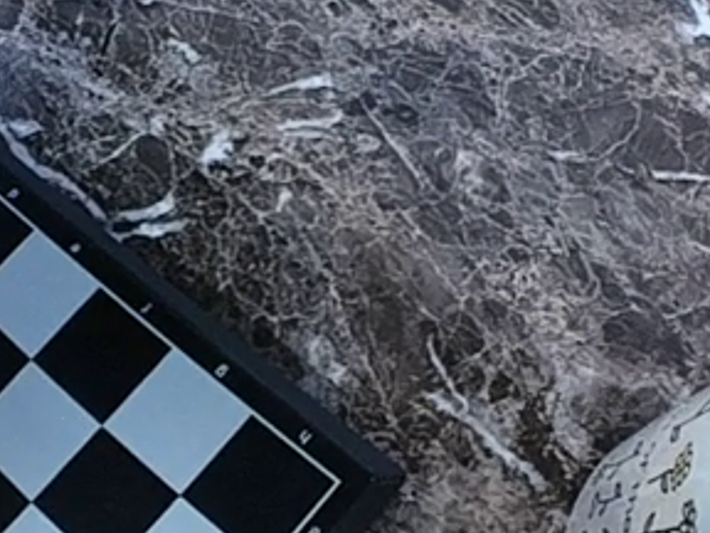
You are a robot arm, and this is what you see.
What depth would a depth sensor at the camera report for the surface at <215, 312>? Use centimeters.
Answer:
27.2
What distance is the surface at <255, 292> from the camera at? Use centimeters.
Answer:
27.6
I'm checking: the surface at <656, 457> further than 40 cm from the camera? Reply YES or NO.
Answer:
NO
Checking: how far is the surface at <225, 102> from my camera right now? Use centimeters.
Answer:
30.3
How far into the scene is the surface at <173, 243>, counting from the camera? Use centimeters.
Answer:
28.1
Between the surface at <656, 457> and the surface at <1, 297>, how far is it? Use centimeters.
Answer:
19.8
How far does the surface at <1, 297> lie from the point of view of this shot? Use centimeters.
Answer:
25.3
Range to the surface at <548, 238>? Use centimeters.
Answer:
28.7
